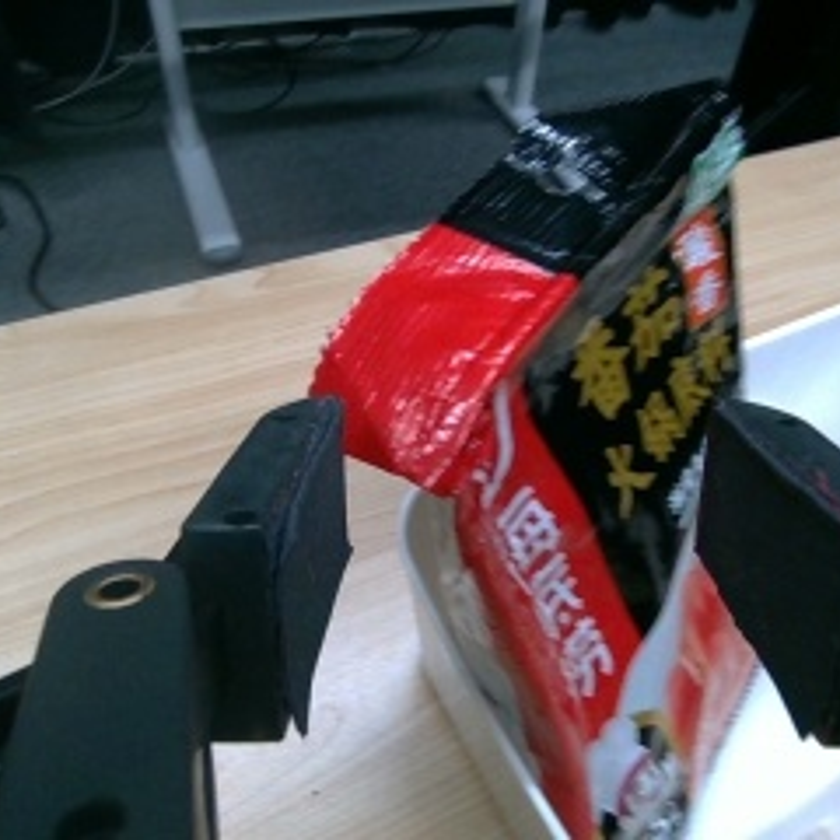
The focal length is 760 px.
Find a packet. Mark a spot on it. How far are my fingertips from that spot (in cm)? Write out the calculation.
Where the fingertips would meet: at (516, 471), depth ≈ 11.4 cm
Packet: at (558, 421), depth ≈ 17.3 cm
Forward = object depth - fingertip depth = 17.3 - 11.4 = 5.9 cm
Right of the fingertips ≈ 1.4 cm
Down from the fingertips ≈ -0.7 cm
Straight-line distance = sqrt(forward^2 + right^2 + down^2) = sqrt(5.9^2 + 1.4^2 + (-0.7)^2) = 6.1 cm
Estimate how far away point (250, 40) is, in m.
1.867
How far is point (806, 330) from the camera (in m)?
0.272
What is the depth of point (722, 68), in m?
2.096
